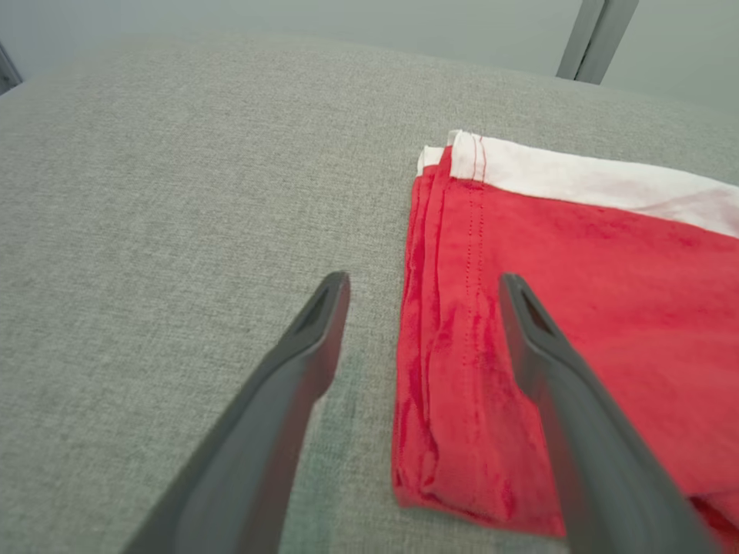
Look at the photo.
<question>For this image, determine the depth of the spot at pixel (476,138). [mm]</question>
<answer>It's 174 mm away.</answer>
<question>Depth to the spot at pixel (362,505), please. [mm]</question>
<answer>It's 110 mm away.</answer>
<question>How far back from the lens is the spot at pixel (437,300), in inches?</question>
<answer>Somewhere near 5.4 in.</answer>
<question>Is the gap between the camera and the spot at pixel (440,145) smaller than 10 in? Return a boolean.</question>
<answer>true</answer>
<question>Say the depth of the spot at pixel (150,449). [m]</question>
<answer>The depth is 0.120 m.</answer>
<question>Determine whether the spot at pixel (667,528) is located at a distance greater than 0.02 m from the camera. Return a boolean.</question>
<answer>true</answer>
